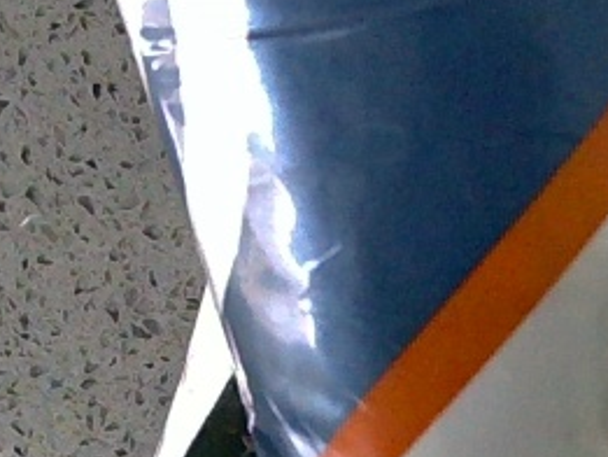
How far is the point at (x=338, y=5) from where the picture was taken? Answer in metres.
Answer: 0.063
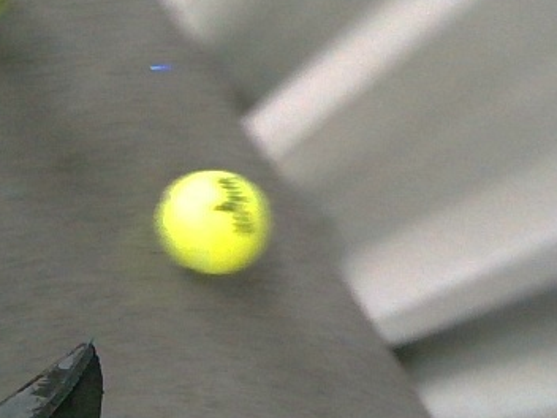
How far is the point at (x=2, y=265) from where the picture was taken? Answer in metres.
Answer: 0.367
